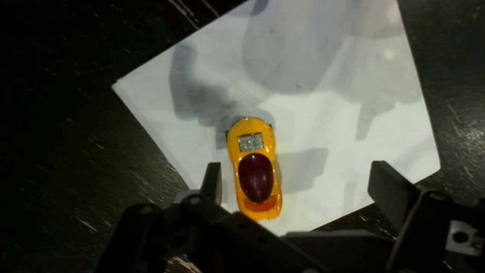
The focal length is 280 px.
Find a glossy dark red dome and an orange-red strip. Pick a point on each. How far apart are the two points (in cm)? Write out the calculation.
Glossy dark red dome: at (256, 178), depth ≈ 16.8 cm
Orange-red strip: at (261, 206), depth ≈ 17.9 cm
Difference across the image ≈ 2.0 cm
Depth difference = 17.9 − 16.8 = 1.1 cm
Distance = √(difference across the image² + depth difference²) = √(2.0² + 1.1²) = 2.3 cm
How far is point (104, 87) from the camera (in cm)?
16.4
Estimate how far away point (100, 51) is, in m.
0.16
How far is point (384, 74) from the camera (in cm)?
17.4
